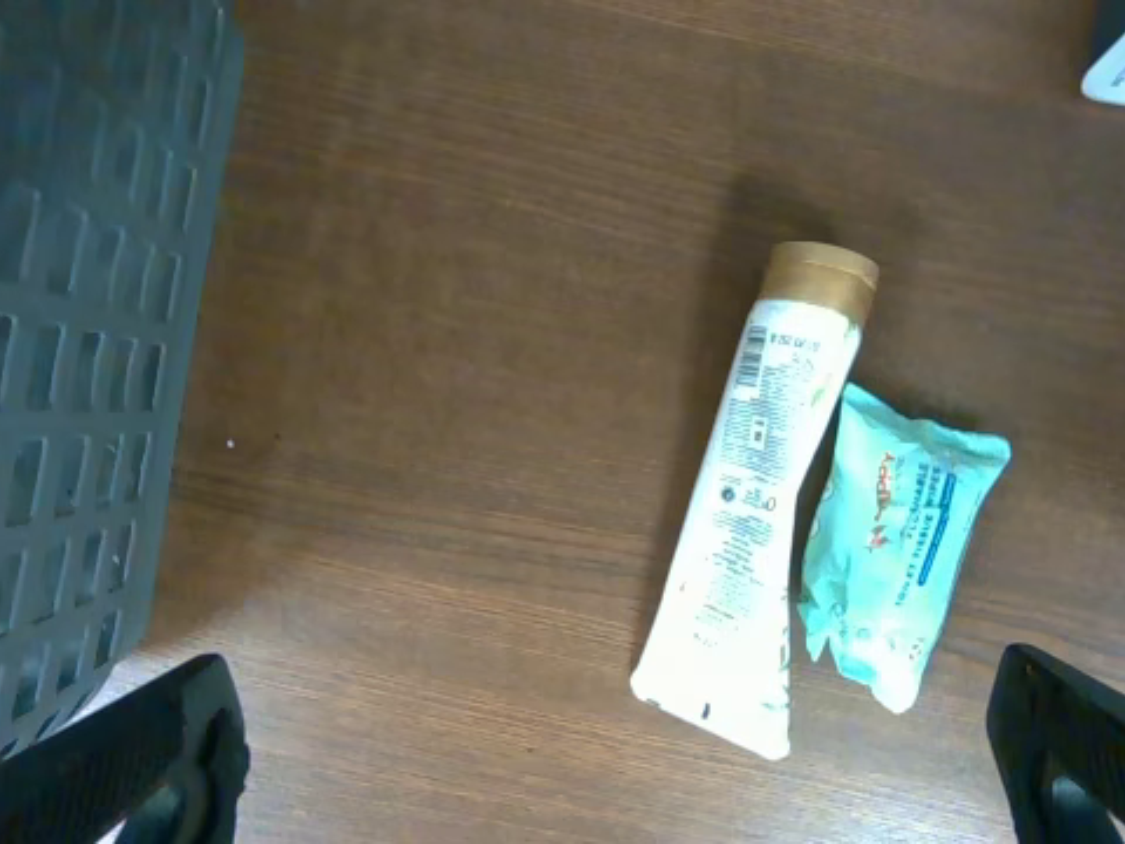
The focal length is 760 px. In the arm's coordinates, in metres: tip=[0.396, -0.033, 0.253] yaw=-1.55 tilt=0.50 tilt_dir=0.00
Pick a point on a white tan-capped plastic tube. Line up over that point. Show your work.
White tan-capped plastic tube: at (716, 659)
Going straight down, the gripper lands at: (611, 518)
Error right in the image ≈ 0.046 m
Error up in the image ≈ -0.057 m
Image right, in the arm's axes = (cos(yaw), sin(yaw)) = (cos(-1.55), sin(-1.55)) = (0.021, -1.000)
Image up, in the arm's axes = (-sin(yaw), cos(yaw)) = (1.000, 0.021)
Move = error right × image right + error up × image up = 0.046 × (0.021, -1.000) + (-0.057) × (1.000, 0.021) = (-0.056, -0.047) m
New position = tip + move = (0.396, -0.033) + (-0.056, -0.047) = (0.340, -0.080) m
Distance to move = √((-0.056)² + (-0.047)²) = 0.073 m
Lined up to begin with (within 0.02 m)? 0.073 ≥ 0.02, so no
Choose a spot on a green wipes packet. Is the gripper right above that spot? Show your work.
Green wipes packet: at (917, 470)
Going straight down, the gripper lands at: (611, 518)
Error right in the image ≈ 0.129 m
Error up in the image ≈ 0.024 m
Image right, in the arm's axes = (cos(yaw), sin(yaw)) = (cos(-1.55), sin(-1.55)) = (0.021, -1.000)
Image up, in the arm's axes = (-sin(yaw), cos(yaw)) = (1.000, 0.021)
Move = error right × image right + error up × image up = 0.129 × (0.021, -1.000) + 0.024 × (1.000, 0.021) = (0.027, -0.128) m
New position = tip + move = (0.396, -0.033) + (0.027, -0.128) = (0.423, -0.161) m
Distance to move = √(0.027² + (-0.128)²) = 0.131 m
Lined up (within 0.02 m)? 0.131 ≥ 0.02, so no
